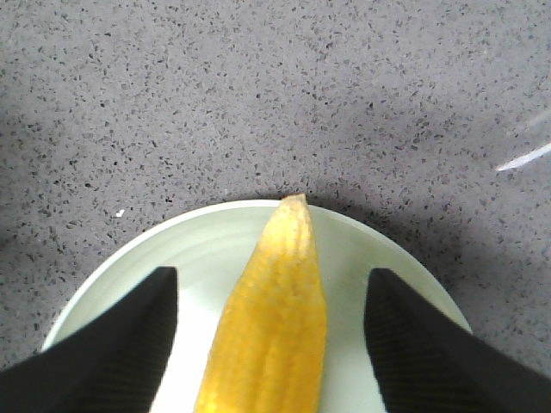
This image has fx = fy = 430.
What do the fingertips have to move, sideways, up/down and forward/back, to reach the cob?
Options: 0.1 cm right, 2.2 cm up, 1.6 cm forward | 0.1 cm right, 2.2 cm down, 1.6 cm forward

0.1 cm right, 2.2 cm down, 1.6 cm forward

